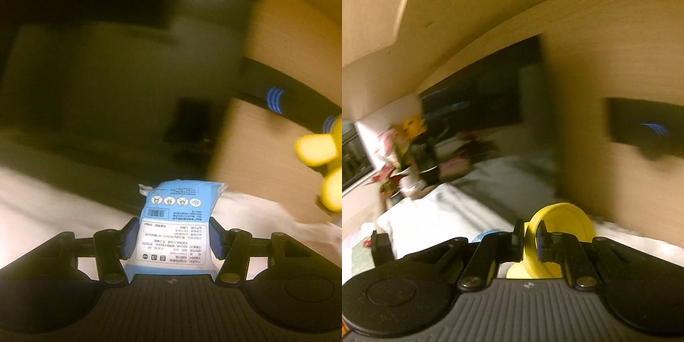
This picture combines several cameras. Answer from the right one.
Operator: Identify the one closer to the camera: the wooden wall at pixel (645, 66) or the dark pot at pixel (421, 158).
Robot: the wooden wall
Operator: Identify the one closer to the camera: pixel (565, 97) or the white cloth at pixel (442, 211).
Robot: pixel (565, 97)
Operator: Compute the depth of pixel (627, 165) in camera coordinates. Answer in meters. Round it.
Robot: 0.32 meters
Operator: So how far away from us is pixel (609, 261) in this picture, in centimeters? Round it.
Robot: 6 centimeters
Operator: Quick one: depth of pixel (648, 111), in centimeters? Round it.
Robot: 24 centimeters
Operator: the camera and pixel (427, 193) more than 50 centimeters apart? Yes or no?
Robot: yes
